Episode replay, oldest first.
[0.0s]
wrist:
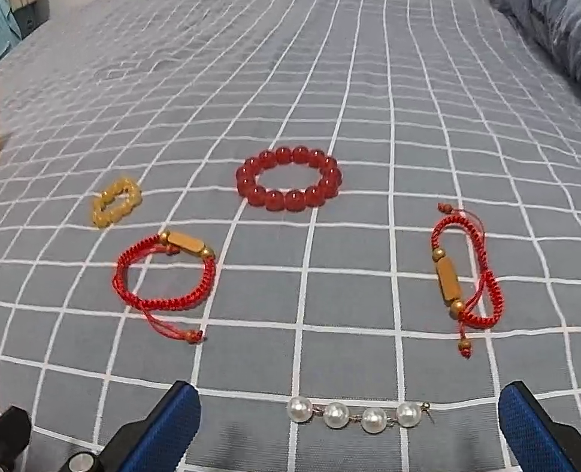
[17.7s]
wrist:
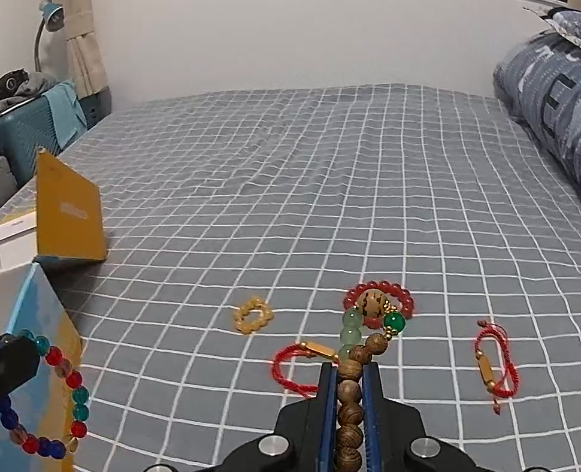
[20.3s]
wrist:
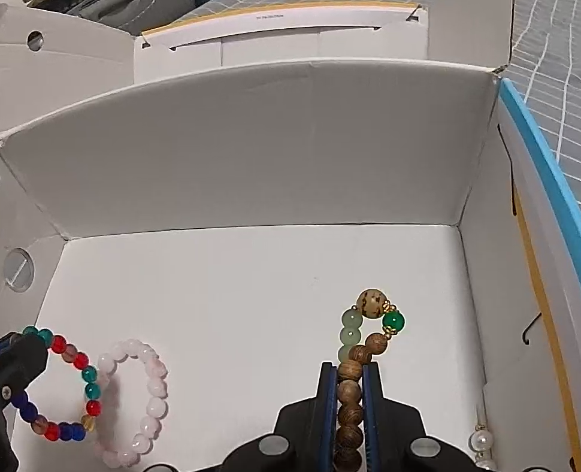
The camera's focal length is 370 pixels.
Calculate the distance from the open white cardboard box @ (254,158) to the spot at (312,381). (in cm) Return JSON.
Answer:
{"result_cm": 12.9}
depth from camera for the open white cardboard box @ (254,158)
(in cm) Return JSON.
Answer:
{"result_cm": 21.1}
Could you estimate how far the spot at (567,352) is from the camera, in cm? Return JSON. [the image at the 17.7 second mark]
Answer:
{"result_cm": 27.3}
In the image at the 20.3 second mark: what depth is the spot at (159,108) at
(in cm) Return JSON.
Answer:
{"result_cm": 18.8}
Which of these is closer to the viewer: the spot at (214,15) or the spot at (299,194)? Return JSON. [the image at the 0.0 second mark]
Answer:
{"result": "spot at (299,194)"}
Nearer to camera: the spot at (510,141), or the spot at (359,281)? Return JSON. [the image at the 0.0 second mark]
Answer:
{"result": "spot at (359,281)"}
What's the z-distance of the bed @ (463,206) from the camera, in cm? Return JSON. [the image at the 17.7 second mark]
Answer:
{"result_cm": 56.1}
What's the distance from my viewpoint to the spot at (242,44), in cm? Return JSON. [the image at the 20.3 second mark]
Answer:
{"result_cm": 37.2}
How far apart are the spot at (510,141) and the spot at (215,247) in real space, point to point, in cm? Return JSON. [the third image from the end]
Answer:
{"result_cm": 28.5}
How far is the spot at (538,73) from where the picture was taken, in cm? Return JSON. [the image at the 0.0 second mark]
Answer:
{"result_cm": 48.1}
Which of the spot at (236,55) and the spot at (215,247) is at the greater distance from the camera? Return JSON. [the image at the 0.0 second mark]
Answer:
{"result": "spot at (236,55)"}
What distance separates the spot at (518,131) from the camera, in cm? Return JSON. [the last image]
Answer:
{"result_cm": 12.9}
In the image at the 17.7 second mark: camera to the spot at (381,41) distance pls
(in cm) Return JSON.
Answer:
{"result_cm": 101.3}
